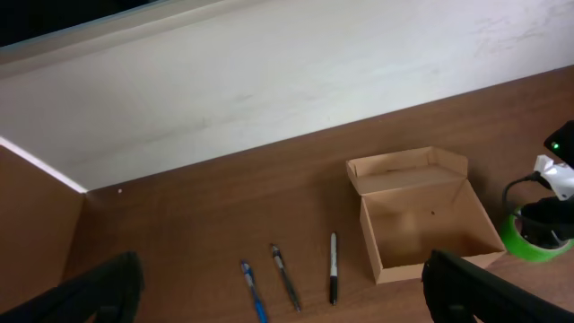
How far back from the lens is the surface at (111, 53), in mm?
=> About 520 millimetres
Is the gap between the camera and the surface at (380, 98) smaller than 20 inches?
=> Nope
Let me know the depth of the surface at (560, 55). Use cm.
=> About 71.4 centimetres
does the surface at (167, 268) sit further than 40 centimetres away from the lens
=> Yep
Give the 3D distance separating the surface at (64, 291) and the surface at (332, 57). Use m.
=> About 0.612 metres
